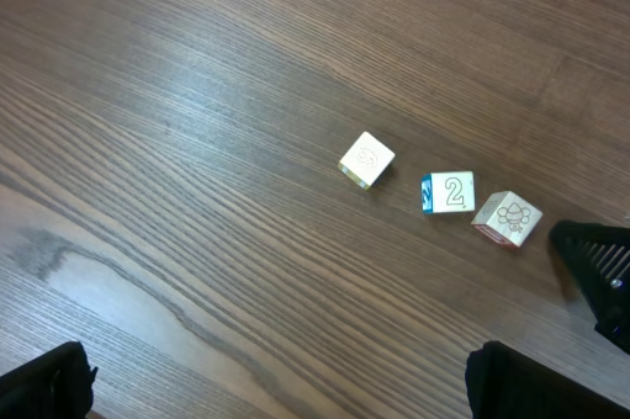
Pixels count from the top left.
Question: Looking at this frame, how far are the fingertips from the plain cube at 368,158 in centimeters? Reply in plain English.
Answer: I'd put it at 22.5 centimetres.

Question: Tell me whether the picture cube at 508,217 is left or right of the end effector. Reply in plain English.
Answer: Right, no doubt.

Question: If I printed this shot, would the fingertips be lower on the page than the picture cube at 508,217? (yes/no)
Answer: Yes.

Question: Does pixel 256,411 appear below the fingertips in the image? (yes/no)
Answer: Yes.

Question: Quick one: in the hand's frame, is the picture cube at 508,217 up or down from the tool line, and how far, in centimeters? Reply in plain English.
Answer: The gripper should go 5.1 centimetres down.

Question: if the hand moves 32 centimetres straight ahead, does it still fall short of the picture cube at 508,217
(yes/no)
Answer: no

